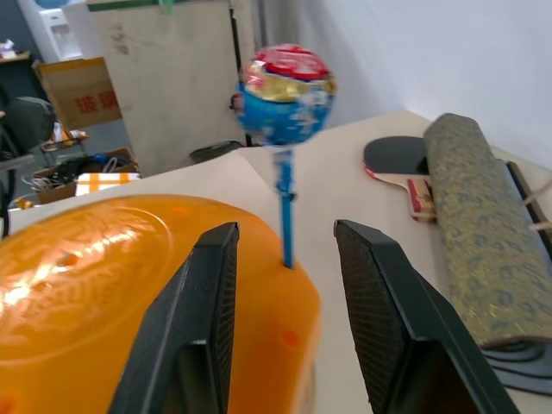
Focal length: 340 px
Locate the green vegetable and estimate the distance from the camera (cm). I can't tell, because I don't see any green vegetable.
